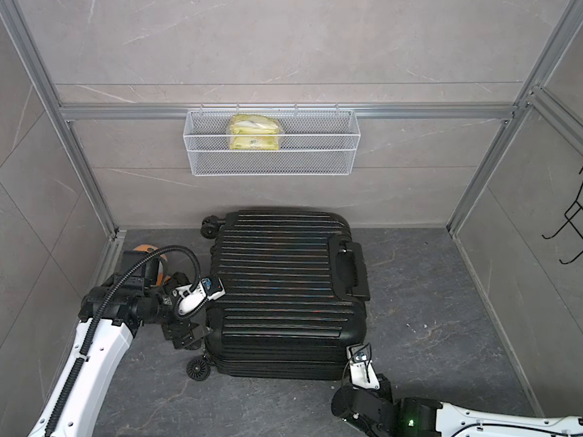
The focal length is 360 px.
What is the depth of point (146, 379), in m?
0.907
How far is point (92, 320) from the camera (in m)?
0.495
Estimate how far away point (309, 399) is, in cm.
86.9
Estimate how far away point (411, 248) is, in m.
1.188
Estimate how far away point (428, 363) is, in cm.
92.8
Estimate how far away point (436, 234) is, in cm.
123.5
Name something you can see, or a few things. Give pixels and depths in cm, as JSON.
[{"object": "white wire mesh basket", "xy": [237, 142], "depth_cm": 88.1}]
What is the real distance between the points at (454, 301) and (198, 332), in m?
0.774
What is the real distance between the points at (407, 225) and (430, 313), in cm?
36.5
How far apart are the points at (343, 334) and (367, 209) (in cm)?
58.8
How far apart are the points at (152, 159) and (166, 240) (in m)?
0.276
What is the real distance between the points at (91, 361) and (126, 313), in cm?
7.6
